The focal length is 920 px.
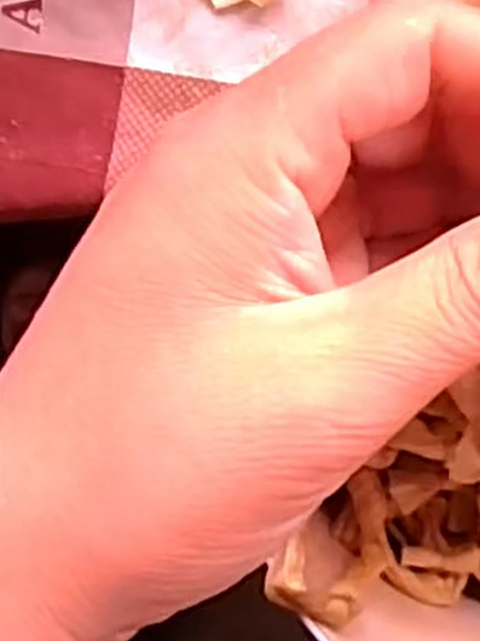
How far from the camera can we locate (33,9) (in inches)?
12.04

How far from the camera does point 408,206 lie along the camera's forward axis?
7.31 inches

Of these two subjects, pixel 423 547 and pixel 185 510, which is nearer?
pixel 185 510

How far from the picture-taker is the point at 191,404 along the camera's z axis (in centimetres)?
14.0

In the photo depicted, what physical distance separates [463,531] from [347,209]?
0.386m

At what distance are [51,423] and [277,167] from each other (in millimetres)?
53

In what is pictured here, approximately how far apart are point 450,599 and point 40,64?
0.365m

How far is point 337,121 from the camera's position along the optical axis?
0.148m

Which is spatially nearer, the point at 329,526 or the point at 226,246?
the point at 226,246

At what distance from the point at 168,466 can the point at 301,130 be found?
0.184ft

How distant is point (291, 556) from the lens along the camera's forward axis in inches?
16.64

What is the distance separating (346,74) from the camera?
0.145m

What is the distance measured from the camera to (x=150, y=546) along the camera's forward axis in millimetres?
144

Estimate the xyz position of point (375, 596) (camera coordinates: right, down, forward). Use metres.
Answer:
(0.072, 0.144, 0.500)

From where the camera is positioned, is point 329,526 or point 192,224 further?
point 329,526

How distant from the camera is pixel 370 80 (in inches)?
5.74

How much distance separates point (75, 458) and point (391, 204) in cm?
8.2

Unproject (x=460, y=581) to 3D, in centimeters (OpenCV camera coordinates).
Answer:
(12.2, 14.2, 51.9)

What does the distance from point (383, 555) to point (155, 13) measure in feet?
1.018

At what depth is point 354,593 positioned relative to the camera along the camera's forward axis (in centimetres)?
44.2

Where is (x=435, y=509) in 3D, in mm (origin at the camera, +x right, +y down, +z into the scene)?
(112, 107, 536)
